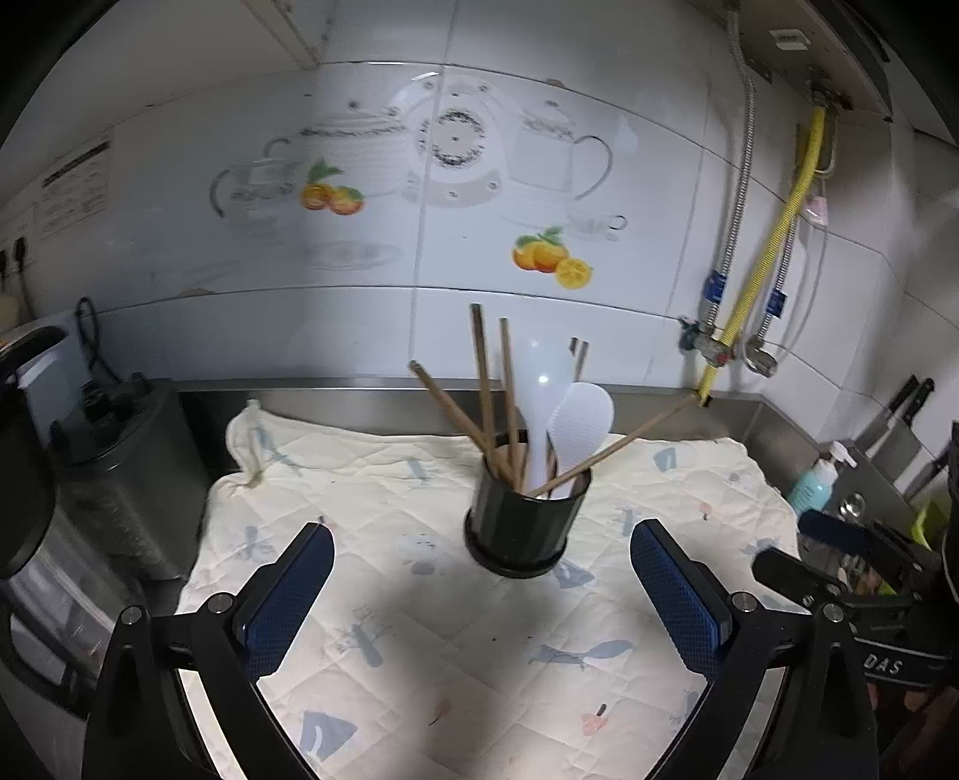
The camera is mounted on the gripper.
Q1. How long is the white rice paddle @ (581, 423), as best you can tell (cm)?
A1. ~8.6 cm

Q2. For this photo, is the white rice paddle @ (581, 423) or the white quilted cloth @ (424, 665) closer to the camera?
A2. the white quilted cloth

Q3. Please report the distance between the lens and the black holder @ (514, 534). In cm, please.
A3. ~31.5 cm

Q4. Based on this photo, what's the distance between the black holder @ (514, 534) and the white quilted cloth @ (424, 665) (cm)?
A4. ~14.1 cm

